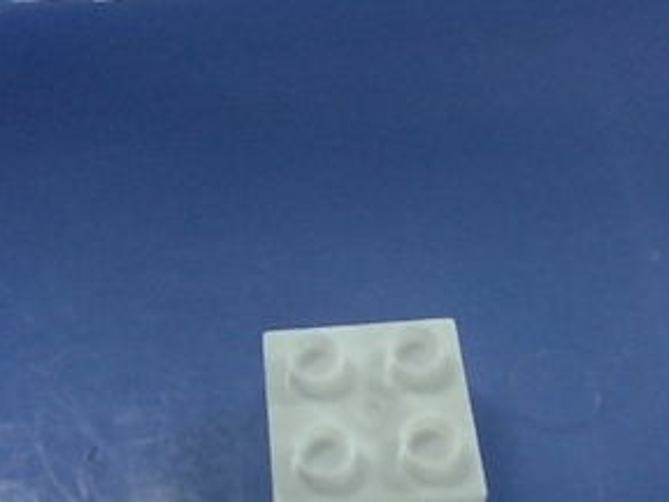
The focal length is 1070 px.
Input: how much deeper in the frame is the point at (147, 59) than the point at (584, 435)
(Unit: cm)
Output: 5.2 cm
Input: how much deeper in the frame is the point at (577, 8) than the point at (254, 338)
(Unit: cm)
Output: 5.2 cm
Input: How far does the point at (249, 486) lie from the point of view of this shot in cm?
Output: 18.0 cm
Input: What distance separates the point at (98, 226) from the camera in cm?
Output: 21.1 cm
Input: What's the spatial distance between the point at (98, 226) and the point at (249, 486) in cm?
Output: 6.3 cm
Input: Please report the distance between the lens and the point at (547, 140). (Unit: cm)
Output: 22.5 cm
Input: Using depth, how far is the point at (577, 8) from the point at (547, 140) in cm?
Output: 4.2 cm
